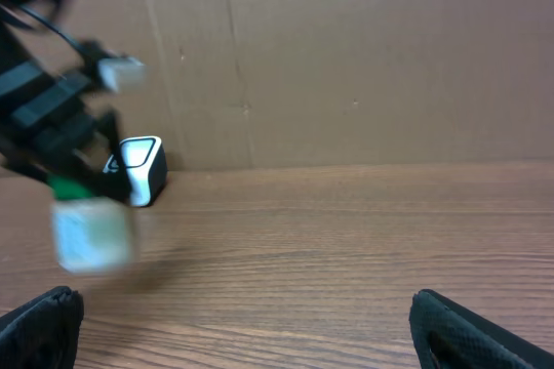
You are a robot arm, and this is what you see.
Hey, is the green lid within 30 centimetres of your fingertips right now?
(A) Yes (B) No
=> A
